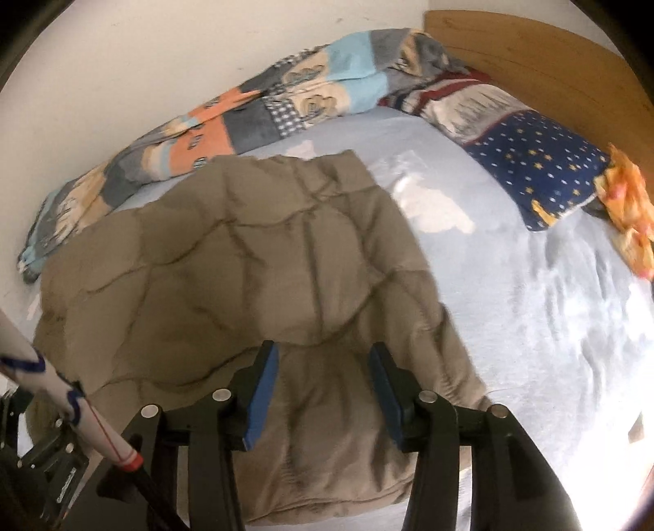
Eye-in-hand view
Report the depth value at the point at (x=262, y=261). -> 163 millimetres
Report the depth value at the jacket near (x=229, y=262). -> 160 millimetres
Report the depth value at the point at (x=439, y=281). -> 231 millimetres
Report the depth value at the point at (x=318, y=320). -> 153 millimetres
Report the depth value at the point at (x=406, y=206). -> 307 millimetres
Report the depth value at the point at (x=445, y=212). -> 292 millimetres
